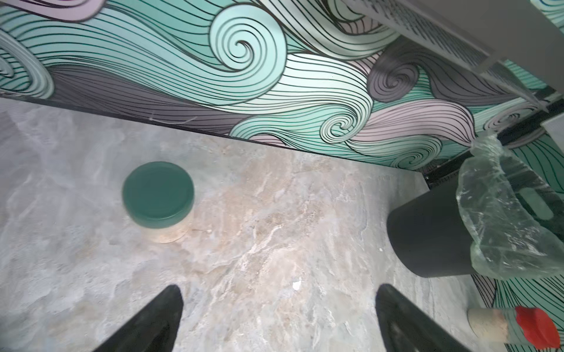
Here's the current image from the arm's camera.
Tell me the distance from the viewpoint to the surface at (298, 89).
0.418 metres.
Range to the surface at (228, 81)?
0.389 metres.
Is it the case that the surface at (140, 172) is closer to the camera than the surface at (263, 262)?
Yes.
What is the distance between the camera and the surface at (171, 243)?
0.332 metres.
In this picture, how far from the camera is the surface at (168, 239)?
0.309 metres.
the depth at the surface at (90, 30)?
0.298 metres.
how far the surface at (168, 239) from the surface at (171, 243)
0.028 metres.
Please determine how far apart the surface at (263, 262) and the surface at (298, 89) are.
0.336 metres.
